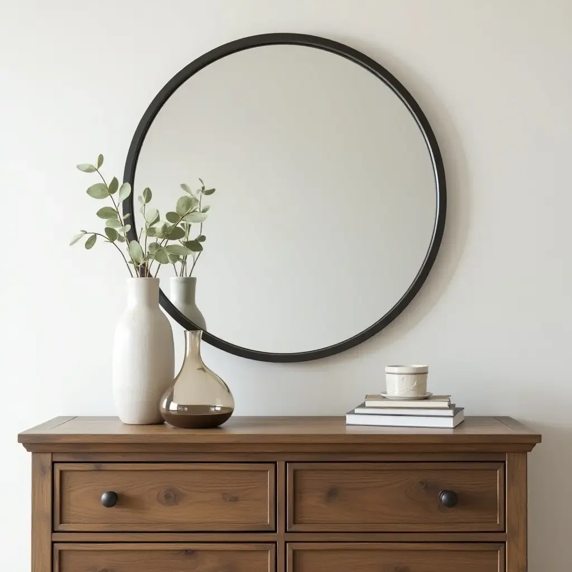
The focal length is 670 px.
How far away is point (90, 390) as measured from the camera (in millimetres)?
1939

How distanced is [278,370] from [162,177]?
0.65 m

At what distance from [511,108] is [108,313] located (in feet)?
4.30

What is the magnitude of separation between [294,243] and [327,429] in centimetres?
58

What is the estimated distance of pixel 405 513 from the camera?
4.88 feet

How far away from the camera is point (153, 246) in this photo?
171 centimetres

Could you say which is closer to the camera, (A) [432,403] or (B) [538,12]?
(A) [432,403]

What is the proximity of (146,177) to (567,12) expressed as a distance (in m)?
1.31

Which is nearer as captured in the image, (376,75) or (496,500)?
(496,500)

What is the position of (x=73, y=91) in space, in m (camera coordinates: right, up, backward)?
(-0.63, 0.58, -1.97)

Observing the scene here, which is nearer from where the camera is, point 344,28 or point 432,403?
point 432,403

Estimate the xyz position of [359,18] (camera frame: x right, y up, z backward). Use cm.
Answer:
(22, 79, -196)

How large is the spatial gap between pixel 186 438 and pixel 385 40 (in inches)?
49.8

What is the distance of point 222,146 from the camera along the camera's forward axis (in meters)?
1.94

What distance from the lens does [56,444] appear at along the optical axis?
150cm

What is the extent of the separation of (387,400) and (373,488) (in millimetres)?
234

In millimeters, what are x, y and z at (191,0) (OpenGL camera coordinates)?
(-278, 842, -1973)

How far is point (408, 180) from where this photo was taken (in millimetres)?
1915

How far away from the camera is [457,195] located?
192 centimetres

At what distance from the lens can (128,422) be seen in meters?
1.65

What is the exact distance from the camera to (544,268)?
1.90 meters
